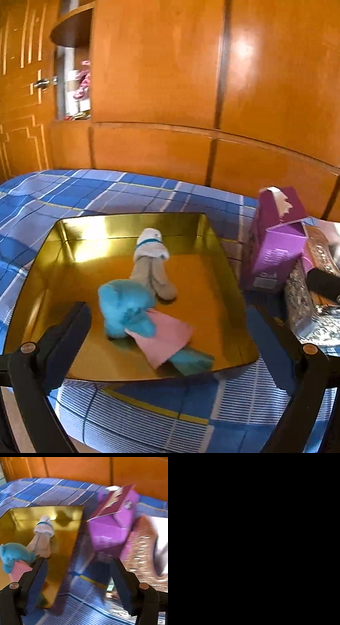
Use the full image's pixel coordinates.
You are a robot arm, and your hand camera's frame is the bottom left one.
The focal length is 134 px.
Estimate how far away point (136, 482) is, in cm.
47.0
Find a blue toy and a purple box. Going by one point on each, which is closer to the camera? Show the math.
Blue toy: pixel (14, 554), depth ≈ 25.1 cm
Purple box: pixel (110, 528), depth ≈ 19.6 cm
Compare the depths: 19.6 < 25.1
Closer to the camera: purple box
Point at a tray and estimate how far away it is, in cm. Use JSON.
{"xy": [64, 546], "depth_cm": 32.9}
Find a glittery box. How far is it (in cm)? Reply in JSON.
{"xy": [162, 552], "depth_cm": 15.2}
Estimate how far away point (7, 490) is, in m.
0.688
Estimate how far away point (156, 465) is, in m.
0.379
